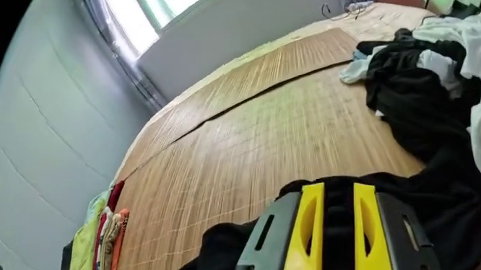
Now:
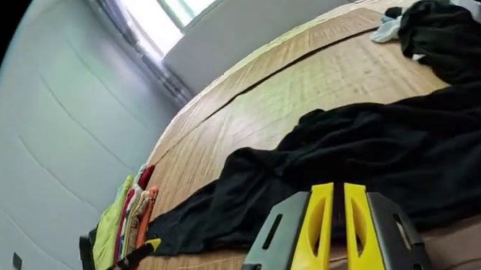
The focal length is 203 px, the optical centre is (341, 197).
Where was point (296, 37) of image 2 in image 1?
[269, 56]
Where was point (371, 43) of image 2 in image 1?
[339, 83]
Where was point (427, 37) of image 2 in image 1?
[388, 101]
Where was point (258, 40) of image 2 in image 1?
[233, 50]
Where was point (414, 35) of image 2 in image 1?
[378, 92]
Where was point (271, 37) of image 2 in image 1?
[246, 47]
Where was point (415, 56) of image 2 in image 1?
[378, 112]
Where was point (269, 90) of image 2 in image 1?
[237, 124]
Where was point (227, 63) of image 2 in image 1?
[200, 70]
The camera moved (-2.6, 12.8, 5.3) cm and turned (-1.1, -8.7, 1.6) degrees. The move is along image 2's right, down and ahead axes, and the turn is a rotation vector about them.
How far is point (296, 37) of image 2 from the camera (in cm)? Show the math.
In image 1: (269, 56)
Lens distortion: too large to triangulate
Estimated depth ≈ 107.7 cm
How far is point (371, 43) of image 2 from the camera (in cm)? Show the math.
In image 1: (339, 83)
Lens distortion: too large to triangulate
Estimated depth ≈ 61.2 cm
